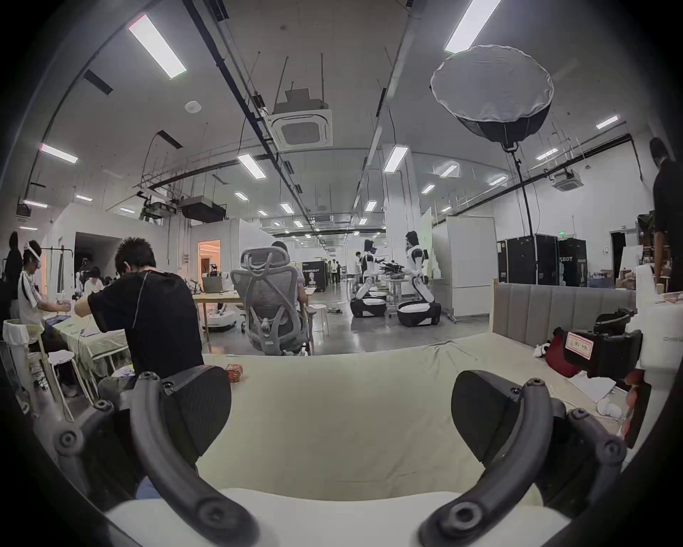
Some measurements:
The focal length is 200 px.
- the surface at column 259, row 423 distance from lens: 0.51 m
- further back: the surface at column 400, row 188 or the surface at column 300, row 122: the surface at column 400, row 188
- the surface at column 372, row 412 distance from lens: 0.58 m
- viewer distance to the surface at column 177, row 262: 4.75 m
- Distance (the surface at column 480, row 224, the surface at column 259, row 423): 3.58 m
- extra camera distance the surface at column 206, row 239 compared to the surface at column 480, row 224: 2.63 m
- Euclidean distance the surface at column 372, row 412 to the surface at column 206, row 239: 6.61 m
